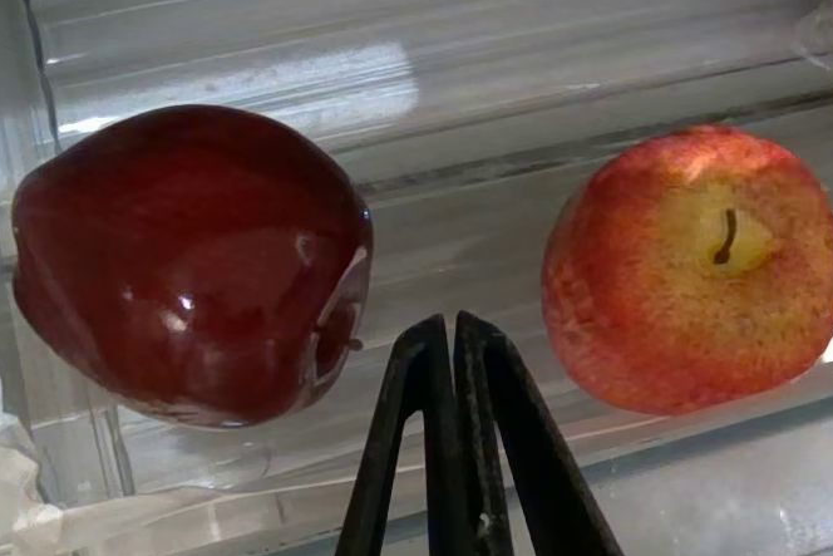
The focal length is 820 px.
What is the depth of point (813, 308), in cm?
19.0
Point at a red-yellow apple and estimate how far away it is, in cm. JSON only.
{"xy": [693, 267], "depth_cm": 18.9}
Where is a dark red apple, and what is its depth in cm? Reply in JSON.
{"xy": [191, 262], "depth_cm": 17.9}
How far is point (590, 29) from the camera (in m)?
0.280
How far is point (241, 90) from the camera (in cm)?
26.8
